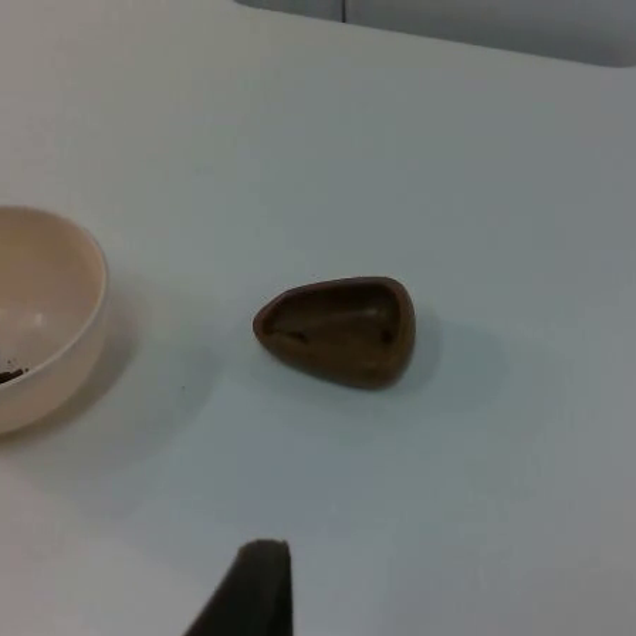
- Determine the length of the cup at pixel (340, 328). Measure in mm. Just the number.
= 94
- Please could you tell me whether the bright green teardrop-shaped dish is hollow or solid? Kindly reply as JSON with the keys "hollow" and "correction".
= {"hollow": true, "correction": "The teardrop-shaped dish is brown, not bright green."}
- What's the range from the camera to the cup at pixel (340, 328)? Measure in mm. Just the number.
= 517
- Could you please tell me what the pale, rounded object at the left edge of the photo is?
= It is a bowl or wide cup, only partly in view.
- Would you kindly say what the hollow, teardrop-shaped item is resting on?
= It is resting on a smooth white surface that looks like a tabletop.
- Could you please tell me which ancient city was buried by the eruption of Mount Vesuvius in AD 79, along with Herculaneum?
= Pompeii was buried by that eruption along with Herculaneum.
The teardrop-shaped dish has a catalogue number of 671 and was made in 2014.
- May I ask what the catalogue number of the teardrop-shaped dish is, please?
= Catalogue number 671
